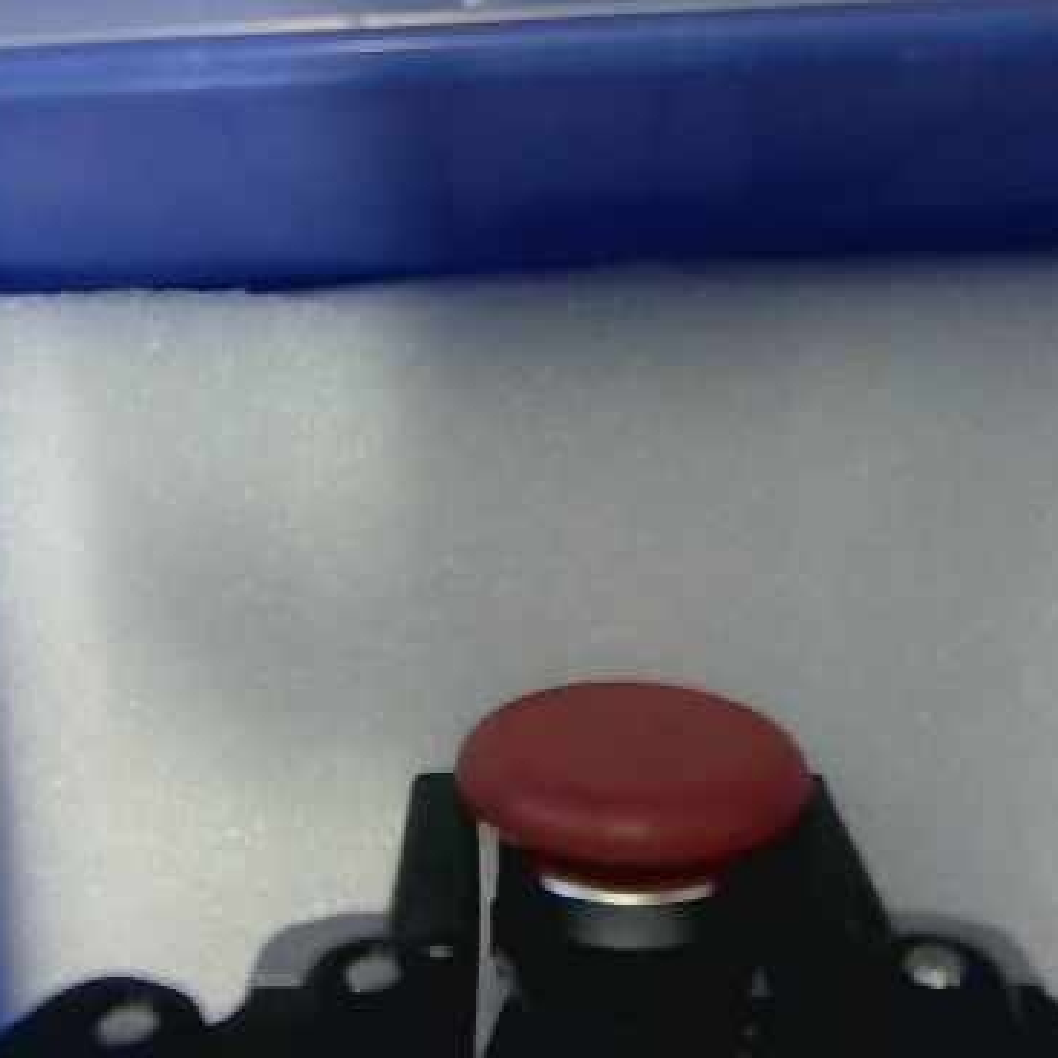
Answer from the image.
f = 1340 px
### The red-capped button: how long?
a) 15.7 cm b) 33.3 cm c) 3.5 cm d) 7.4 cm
c)

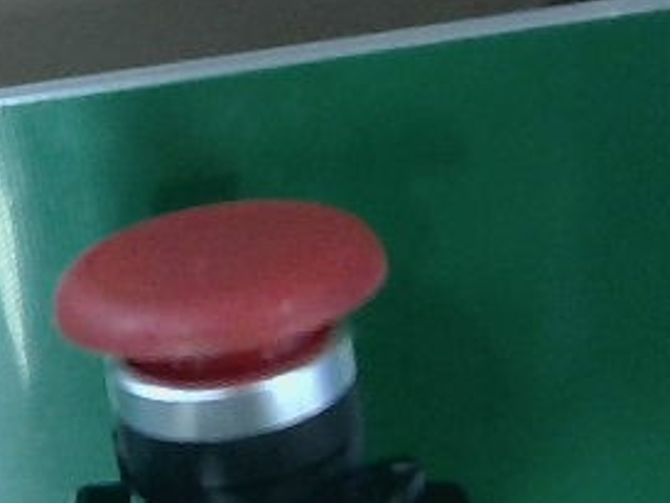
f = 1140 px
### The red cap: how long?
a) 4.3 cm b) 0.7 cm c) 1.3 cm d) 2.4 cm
a)

